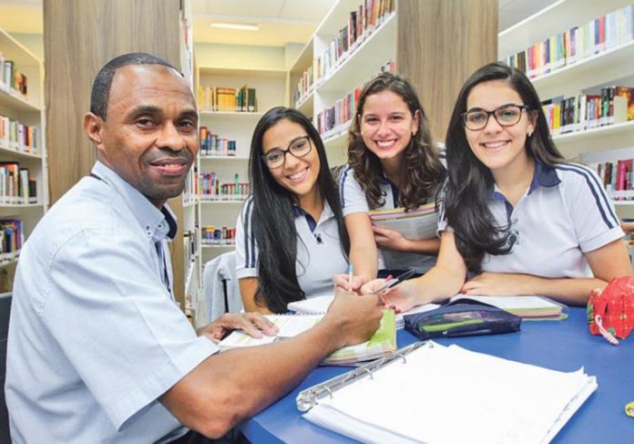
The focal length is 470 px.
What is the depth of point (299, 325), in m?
0.911
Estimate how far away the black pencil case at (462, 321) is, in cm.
98.2
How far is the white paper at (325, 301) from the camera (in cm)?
120.5
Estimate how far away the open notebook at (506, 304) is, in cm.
111.7
